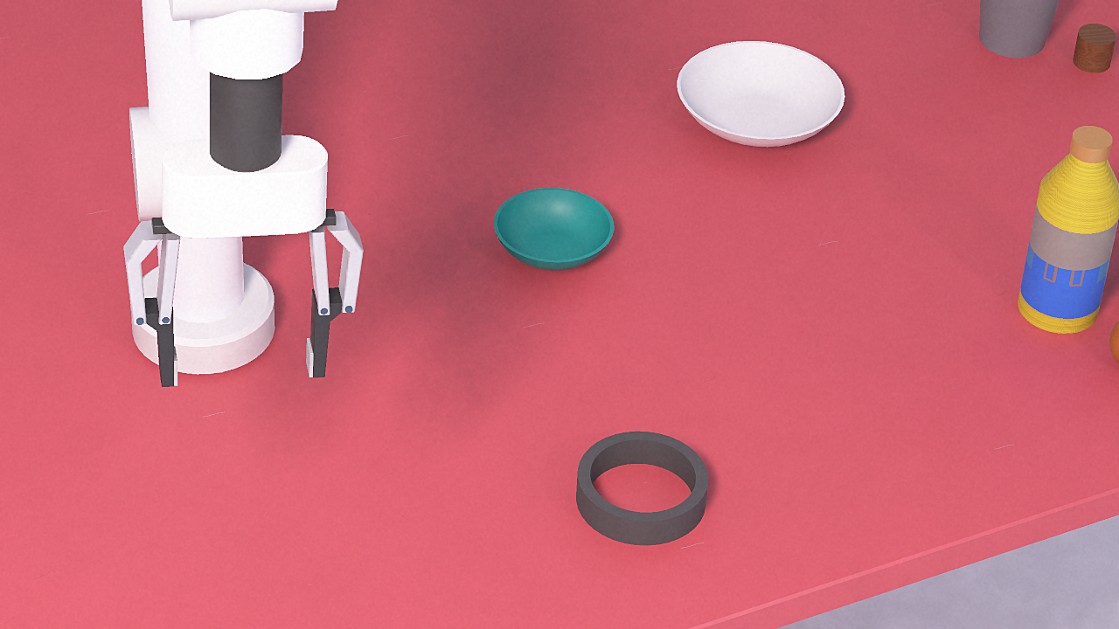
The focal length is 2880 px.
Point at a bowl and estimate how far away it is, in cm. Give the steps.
Position in the image: (761, 93)
Opposite edges: (678, 93), (844, 93)
Size in the image = 844 - 678 = 166 px
Real size ≈ 13.9 cm
Distance from the camera = focal length · real size / size in the image = 2880 · 13.9 / 166 = 241.2 cm
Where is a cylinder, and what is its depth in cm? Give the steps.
Position in the image: (1094, 48)
Opposite edges: (1089, 71), (1099, 23)
Size in the image = √((1099 - 1089)² + (71 - 23)²) = 49 px
Real size ≈ 4.3 cm
Distance from the camera = focal length · real size / size in the image = 2880 · 4.3 / 49 = 252.7 cm
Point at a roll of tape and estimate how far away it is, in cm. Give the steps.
Position in the image: (642, 522)
Opposite edges: (577, 484), (706, 492)
Size in the image = √((706 - 577)² + (492 - 484)²) = 129 px
Real size ≈ 9.2 cm
Distance from the camera = focal length · real size / size in the image = 2880 · 9.2 / 129 = 205.4 cm
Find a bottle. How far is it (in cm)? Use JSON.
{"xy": [1072, 237], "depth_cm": 217.8}
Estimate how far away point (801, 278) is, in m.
2.276
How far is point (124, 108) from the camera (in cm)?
240.9
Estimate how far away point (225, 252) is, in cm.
211.7
